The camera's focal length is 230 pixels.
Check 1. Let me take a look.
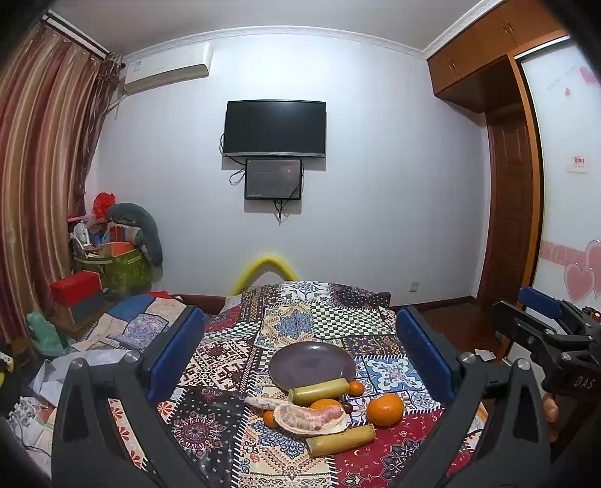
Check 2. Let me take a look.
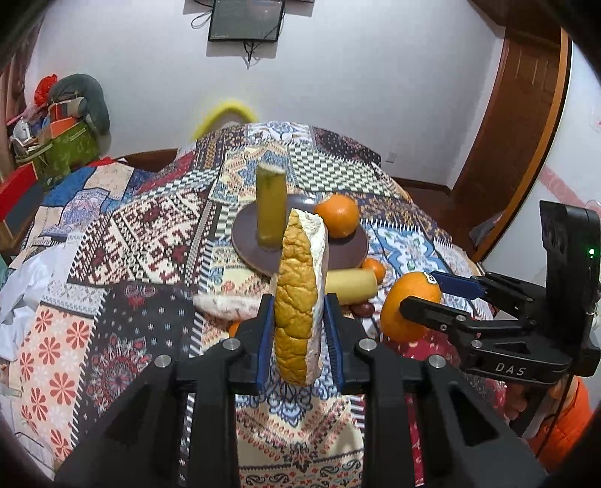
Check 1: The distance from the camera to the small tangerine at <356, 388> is 15.0 inches.
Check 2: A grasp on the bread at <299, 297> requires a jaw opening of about 0.9 inches.
